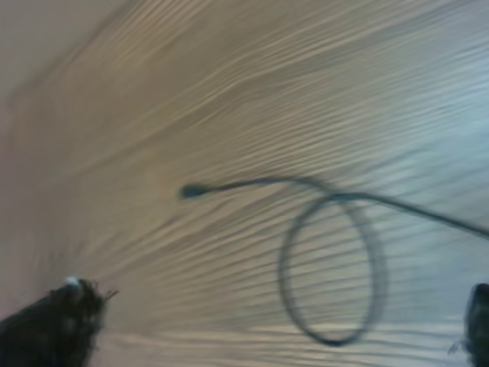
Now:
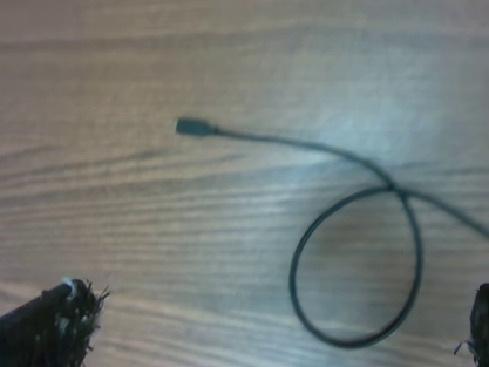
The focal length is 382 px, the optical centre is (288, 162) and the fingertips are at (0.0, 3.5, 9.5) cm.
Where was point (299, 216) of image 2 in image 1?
[275, 239]
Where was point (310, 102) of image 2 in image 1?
[256, 145]
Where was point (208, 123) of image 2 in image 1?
[199, 185]
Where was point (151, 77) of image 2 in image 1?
[160, 163]
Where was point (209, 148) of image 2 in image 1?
[205, 203]
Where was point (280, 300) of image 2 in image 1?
[280, 313]
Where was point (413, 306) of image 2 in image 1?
[381, 298]
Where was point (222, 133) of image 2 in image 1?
[208, 190]
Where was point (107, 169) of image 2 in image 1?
[152, 238]
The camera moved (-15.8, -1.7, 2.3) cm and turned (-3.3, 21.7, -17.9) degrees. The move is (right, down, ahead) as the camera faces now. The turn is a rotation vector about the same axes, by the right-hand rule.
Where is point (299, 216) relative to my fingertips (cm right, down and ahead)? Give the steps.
Same point in image 1: (275, 239)
Lens distortion: small
With the camera's turn undone = (275, 239) rotated by (3.3, -21.7, 17.9) degrees = (101, 191)
Parallax in x = 101 - 299 = -198 px
Pixels from centre = 101 - 288 = -187 px
Depth = (focal length * move right - pixels from centre * move ahead) / parallax = (382 * (-15.8) - (-187) * 2.3) / (-198) = (-6035.6 - (-430.1)) / (-198) = -5605.5 / (-198) = 28.3 cm
Right of the camera = (x - centre x) * depth / focal length = (299 - 288) * 28.3 / 382 = 0.8 cm
Down from the camera = (y - centre y) * depth / focal length = (216 - 162) * 28.3 / 382 = 4.0 cm
From the fingertips = (right, down, depth) - fingertips = (0.8, 4.0, 28.3) - (0.0, 3.5, 9.5) = (0.8, 0.5, 18.8) cm
Between the fingers? no
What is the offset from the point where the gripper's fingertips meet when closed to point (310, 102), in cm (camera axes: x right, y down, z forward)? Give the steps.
Same point in image 1: (256, 145)
Lens distortion: small
With the camera's turn undone = (256, 145) rotated by (3.3, -21.7, 17.9) degrees = (111, 85)
Parallax in x = 111 - 310 = -199 px
Pixels from centre = 111 - 288 = -177 px
Depth = (focal length * move right - pixels from centre * move ahead) / parallax = (382 * (-15.8) - (-177) * 2.3) / (-199) = (-6035.6 - (-407.1)) / (-199) = -5628.5 / (-199) = 28.3 cm
Right of the camera = (x - centre x) * depth / focal length = (310 - 288) * 28.3 / 382 = 1.6 cm
Down from the camera = (y - centre y) * depth / focal length = (102 - 162) * 28.3 / 382 = -4.4 cm
From the fingertips = (right, down, depth) - fingertips = (1.6, -4.4, 28.3) - (0.0, 3.5, 9.5) = (1.6, -7.9, 18.8) cm
Between the fingers? no
